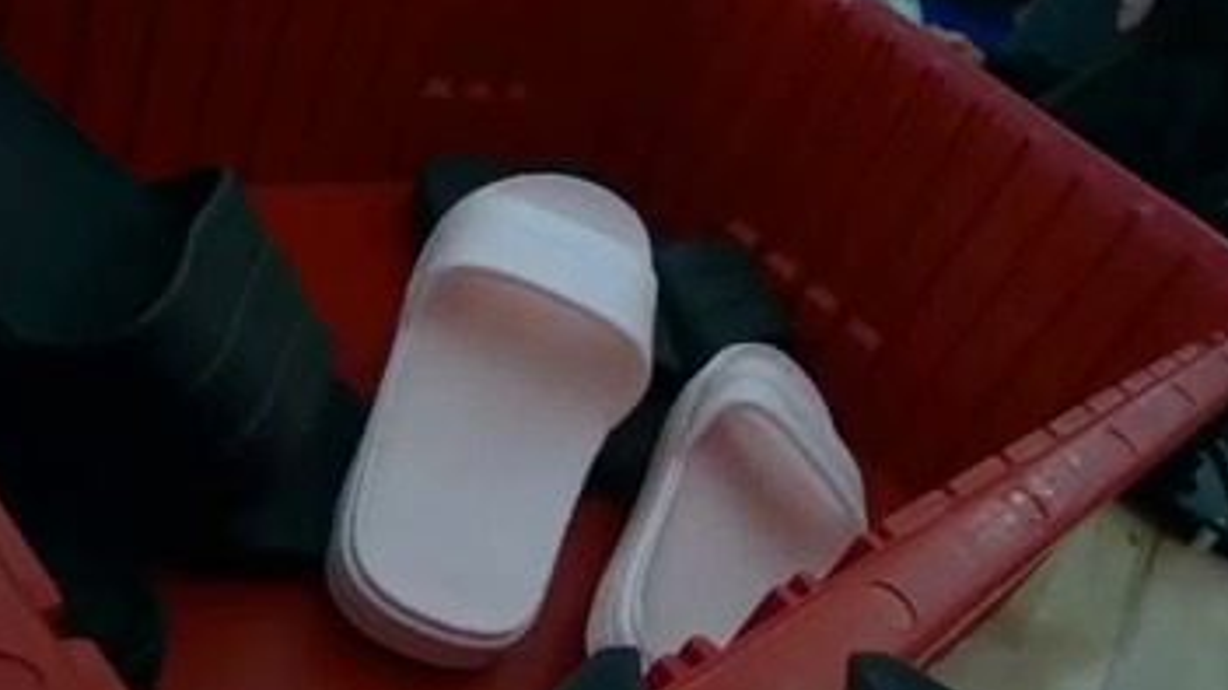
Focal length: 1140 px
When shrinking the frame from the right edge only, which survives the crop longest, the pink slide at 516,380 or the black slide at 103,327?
The black slide
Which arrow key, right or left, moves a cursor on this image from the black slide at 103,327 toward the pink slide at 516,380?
Right
